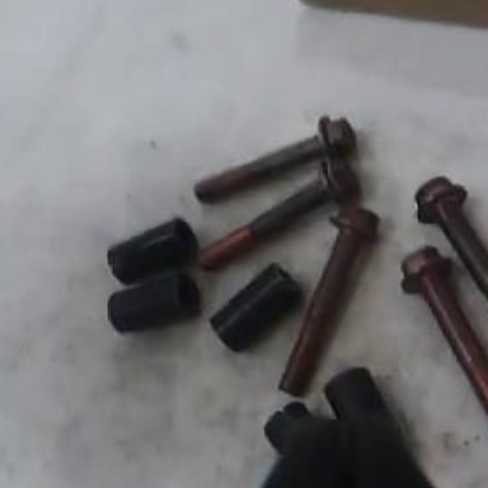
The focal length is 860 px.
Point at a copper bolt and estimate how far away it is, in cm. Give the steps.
Position in the image: (354, 224)
Edges: (300, 395), (359, 207)
Size in the image = √((359 − 300)² + (395 − 207)²) = 197 px
Actual size ≈ 7.3 cm
Depth = focal length × actual size / size in the image = 860 × 7.3 / 197 = 31.9 cm
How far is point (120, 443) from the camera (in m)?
0.344
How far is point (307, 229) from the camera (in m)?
0.344
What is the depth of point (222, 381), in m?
0.335
